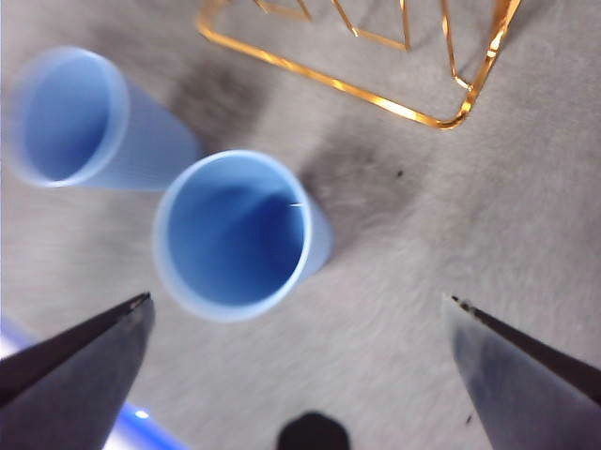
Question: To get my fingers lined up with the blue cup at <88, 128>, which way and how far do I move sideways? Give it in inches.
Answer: Left by 6.3 in

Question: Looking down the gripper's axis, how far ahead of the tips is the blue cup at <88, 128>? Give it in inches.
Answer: ~8.2 in

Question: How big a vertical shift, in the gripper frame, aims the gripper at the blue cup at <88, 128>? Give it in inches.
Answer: Up by 1.0 in

